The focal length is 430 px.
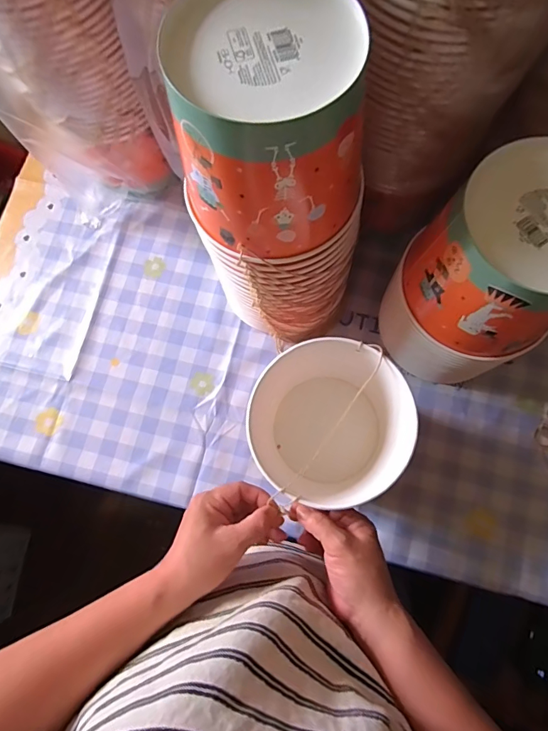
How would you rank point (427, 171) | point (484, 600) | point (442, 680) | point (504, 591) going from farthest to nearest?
point (484, 600)
point (504, 591)
point (427, 171)
point (442, 680)

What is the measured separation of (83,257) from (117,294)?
84 mm

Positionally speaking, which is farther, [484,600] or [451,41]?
[484,600]

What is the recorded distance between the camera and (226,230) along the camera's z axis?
353mm

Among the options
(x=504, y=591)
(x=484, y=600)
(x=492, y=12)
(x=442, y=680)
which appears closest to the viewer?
(x=492, y=12)

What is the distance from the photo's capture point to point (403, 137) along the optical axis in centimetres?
38.5

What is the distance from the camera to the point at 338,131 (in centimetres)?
27.2

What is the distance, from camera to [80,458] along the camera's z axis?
0.562m

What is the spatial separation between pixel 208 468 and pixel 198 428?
5.3 centimetres

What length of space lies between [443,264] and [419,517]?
0.317 meters

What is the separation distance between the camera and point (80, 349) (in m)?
0.598

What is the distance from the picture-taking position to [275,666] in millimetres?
286

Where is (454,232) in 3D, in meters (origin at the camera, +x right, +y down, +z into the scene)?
(0.143, -0.106, 0.333)

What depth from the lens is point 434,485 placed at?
0.526 m

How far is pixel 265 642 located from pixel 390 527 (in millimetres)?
268

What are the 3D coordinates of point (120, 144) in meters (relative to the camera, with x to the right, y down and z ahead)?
(-0.191, -0.276, 0.533)

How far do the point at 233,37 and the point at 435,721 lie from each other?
1.650ft

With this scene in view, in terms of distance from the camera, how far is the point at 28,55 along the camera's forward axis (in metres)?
0.395

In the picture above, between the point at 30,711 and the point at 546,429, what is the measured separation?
579 millimetres

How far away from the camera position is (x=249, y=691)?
25.5cm

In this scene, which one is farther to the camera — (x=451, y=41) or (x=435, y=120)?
(x=435, y=120)

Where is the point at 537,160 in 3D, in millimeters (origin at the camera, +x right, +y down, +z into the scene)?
(204, -159, 324)

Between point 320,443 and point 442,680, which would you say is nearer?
point 442,680
